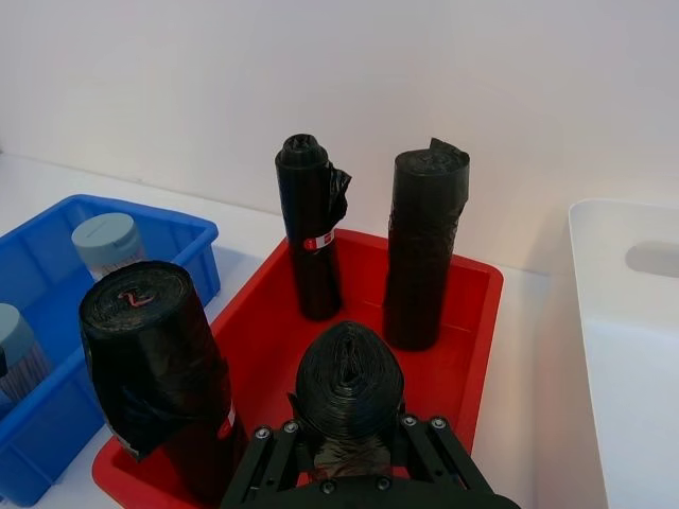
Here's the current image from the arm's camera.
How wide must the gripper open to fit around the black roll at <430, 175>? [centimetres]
4.2 centimetres.
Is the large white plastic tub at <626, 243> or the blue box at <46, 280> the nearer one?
The large white plastic tub.
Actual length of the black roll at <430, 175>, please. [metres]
0.164 metres.
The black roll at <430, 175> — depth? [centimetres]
24.7 centimetres.
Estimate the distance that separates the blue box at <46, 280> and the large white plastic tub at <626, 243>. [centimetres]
51.6 centimetres.
